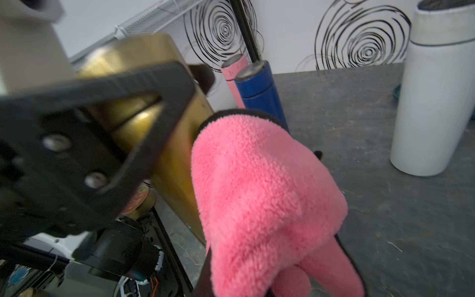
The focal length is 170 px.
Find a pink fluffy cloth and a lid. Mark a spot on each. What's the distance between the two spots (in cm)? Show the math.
Pink fluffy cloth: at (273, 206), depth ≈ 5.8 cm
Lid: at (253, 69), depth ≈ 27.5 cm
Offset across the image ≈ 14.2 cm
Depth offset = 27.5 − 5.8 = 21.7 cm
Total distance = √(offset across the image² + depth offset²) = √(14.2² + 21.7²) = 25.9 cm
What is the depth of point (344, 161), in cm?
33.6
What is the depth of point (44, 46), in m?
0.103
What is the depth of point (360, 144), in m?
0.346
